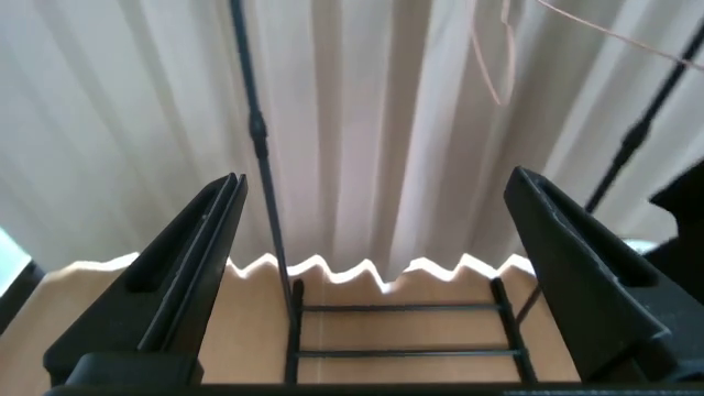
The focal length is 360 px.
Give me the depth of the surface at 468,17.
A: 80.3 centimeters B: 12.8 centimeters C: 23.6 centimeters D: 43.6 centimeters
A: 80.3 centimeters
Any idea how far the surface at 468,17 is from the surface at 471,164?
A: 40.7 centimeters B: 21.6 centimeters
A: 40.7 centimeters
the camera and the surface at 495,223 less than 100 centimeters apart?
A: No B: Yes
A: No
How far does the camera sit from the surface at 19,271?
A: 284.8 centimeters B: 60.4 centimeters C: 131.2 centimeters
C: 131.2 centimeters
